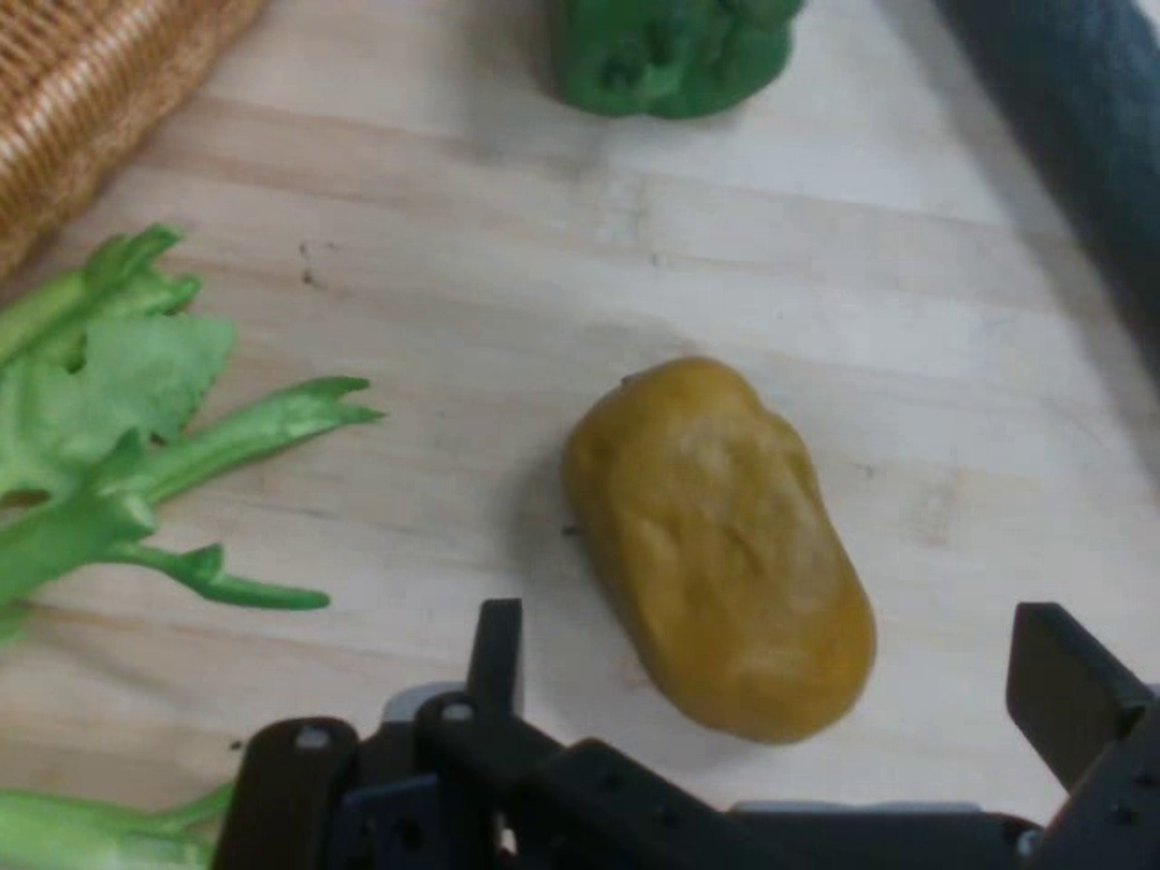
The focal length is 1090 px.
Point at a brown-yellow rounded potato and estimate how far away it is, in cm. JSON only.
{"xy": [691, 484], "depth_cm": 24.5}
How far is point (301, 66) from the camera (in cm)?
30.7
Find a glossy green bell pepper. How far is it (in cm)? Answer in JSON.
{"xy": [671, 58], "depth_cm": 28.4}
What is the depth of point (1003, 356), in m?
0.307
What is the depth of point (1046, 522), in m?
0.297
